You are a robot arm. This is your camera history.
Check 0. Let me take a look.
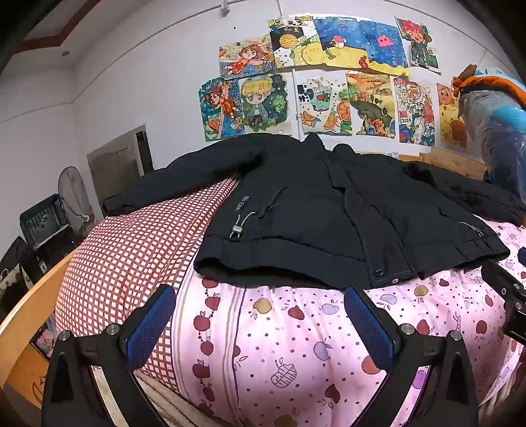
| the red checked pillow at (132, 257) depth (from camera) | 0.225 meters. |
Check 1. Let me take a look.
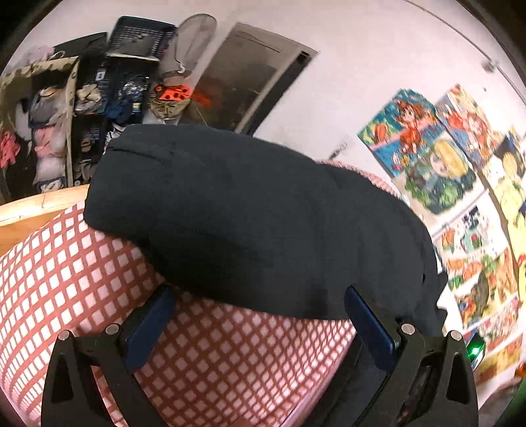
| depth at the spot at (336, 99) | 0.766 meters. |
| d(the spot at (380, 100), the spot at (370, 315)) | 0.946 meters. |
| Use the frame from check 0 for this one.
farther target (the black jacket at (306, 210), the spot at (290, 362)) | The black jacket at (306, 210). |
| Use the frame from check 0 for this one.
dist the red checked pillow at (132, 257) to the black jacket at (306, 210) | 0.241 meters. |
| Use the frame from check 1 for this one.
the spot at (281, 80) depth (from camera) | 0.878 meters. |
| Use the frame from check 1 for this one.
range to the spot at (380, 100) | 0.631 meters. |
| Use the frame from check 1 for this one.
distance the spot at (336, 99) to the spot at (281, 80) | 0.336 meters. |
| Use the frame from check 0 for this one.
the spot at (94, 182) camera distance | 1.512 meters. |
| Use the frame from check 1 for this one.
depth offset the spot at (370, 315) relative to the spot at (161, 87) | -1.175 meters. |
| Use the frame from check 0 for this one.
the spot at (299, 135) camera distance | 0.971 meters. |
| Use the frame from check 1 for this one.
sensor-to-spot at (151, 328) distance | 0.077 meters. |
